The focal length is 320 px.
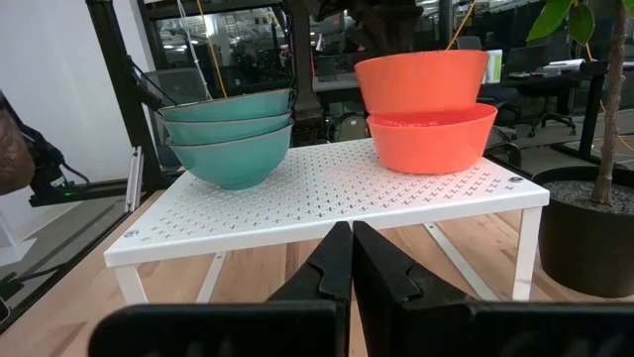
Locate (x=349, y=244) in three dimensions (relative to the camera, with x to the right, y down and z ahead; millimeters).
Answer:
(8, 17, 84)

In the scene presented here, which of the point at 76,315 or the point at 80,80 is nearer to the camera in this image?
the point at 76,315

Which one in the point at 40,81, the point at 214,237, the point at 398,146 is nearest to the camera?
the point at 214,237

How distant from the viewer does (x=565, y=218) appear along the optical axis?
298 mm

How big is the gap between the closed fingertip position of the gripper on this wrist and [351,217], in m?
0.125

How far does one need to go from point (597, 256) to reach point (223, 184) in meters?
0.353

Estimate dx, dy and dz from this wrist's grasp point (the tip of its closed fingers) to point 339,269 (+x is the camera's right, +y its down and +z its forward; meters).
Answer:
(-0.006, 0.001, -0.039)

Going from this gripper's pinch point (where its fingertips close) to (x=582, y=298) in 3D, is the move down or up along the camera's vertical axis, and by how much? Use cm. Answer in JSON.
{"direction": "down", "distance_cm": 9.8}

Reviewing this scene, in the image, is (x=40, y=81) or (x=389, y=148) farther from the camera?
(x=40, y=81)

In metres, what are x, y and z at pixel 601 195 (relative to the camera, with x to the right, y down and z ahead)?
(0.275, 0.016, 0.311)

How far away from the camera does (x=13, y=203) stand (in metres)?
2.494

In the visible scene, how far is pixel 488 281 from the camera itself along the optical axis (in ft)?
1.157

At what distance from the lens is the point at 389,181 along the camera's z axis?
11.53 inches

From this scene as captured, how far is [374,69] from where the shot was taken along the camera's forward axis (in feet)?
0.885

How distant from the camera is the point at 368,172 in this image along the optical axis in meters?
0.326

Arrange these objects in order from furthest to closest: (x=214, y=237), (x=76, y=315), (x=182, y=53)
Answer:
(x=182, y=53) → (x=76, y=315) → (x=214, y=237)

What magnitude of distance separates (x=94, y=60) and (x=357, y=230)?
379.3 cm

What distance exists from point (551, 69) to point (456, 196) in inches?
133.53

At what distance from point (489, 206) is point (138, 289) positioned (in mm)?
271

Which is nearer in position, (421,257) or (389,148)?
(389,148)

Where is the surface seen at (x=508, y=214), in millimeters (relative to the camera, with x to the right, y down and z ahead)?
(286, 53, 485)

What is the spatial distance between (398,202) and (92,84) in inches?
142.72

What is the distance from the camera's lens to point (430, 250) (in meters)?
0.426

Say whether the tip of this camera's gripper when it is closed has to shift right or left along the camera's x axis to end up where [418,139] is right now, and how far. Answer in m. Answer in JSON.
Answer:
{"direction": "right", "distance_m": 0.073}

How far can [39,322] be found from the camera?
369mm

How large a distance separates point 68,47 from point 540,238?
365.5 cm

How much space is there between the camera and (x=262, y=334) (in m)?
0.035
